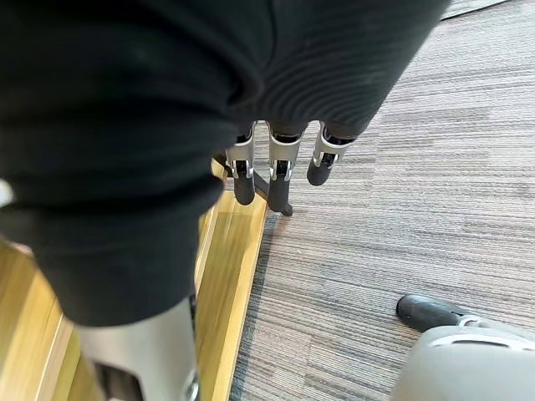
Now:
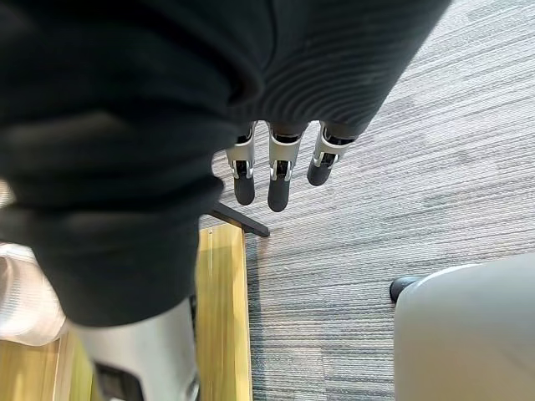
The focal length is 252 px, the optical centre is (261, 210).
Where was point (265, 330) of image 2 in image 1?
[262, 304]
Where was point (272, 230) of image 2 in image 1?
[295, 211]
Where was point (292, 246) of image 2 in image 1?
[312, 232]
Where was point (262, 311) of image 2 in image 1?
[264, 285]
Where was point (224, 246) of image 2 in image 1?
[245, 215]
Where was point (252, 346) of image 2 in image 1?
[247, 314]
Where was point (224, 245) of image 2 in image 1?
[245, 213]
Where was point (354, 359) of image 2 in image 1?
[341, 356]
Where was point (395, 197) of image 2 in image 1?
[435, 212]
